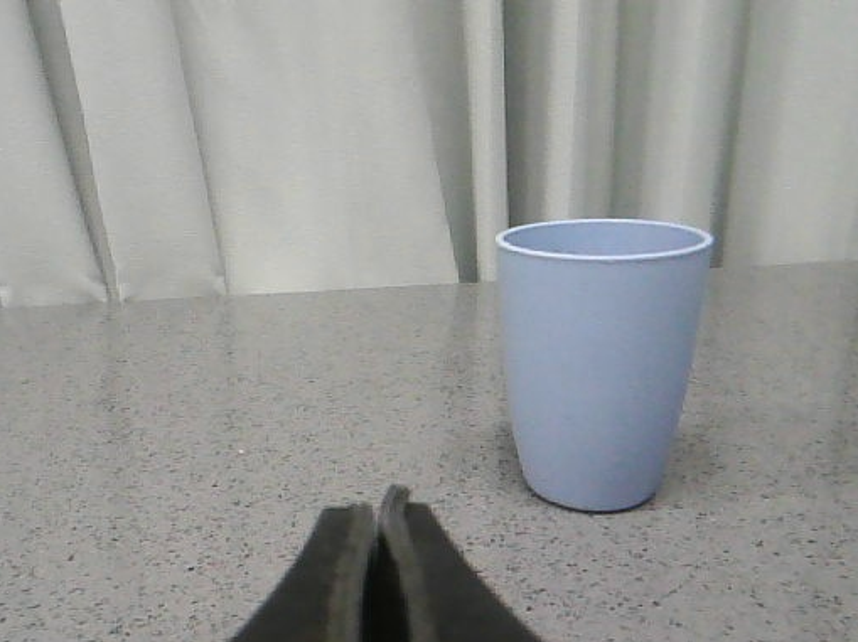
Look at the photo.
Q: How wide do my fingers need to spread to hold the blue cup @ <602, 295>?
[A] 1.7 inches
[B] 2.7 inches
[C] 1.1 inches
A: [B]
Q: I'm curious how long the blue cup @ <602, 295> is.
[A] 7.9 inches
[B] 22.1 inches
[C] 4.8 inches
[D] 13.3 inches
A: [C]
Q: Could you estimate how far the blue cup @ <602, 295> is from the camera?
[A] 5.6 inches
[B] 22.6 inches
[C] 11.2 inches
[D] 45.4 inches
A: [C]
